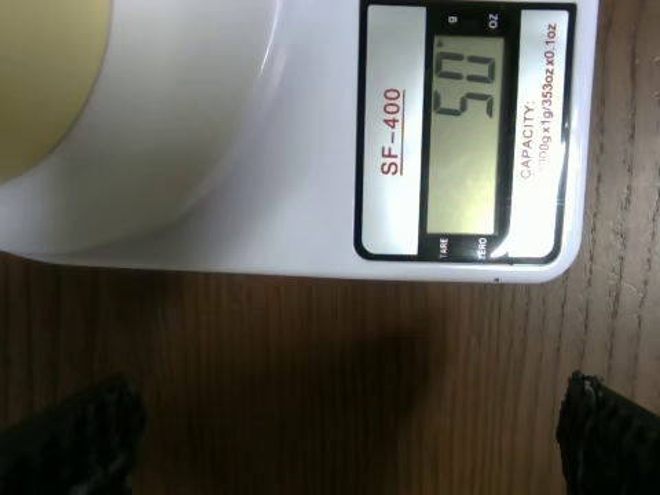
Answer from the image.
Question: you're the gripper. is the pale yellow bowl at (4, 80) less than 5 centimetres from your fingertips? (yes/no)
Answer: No.

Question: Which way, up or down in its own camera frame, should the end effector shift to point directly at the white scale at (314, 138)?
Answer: Up.

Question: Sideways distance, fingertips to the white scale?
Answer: Left 1.0 centimetres.

